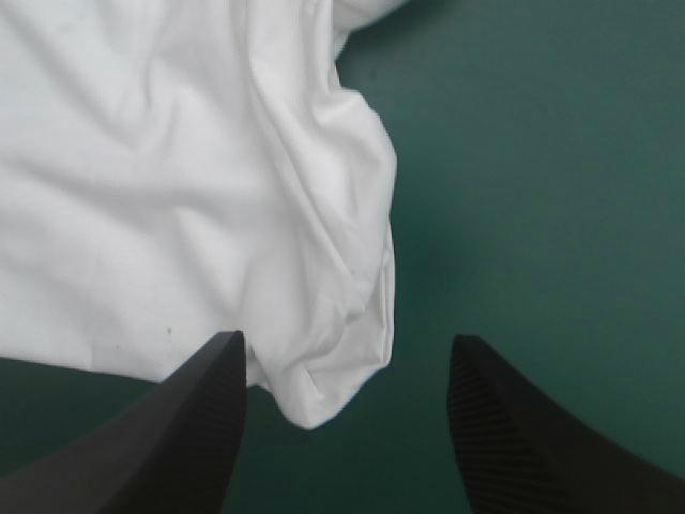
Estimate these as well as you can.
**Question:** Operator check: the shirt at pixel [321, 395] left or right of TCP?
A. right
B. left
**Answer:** B

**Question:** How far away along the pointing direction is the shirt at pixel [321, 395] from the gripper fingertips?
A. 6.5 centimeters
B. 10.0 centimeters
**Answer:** B

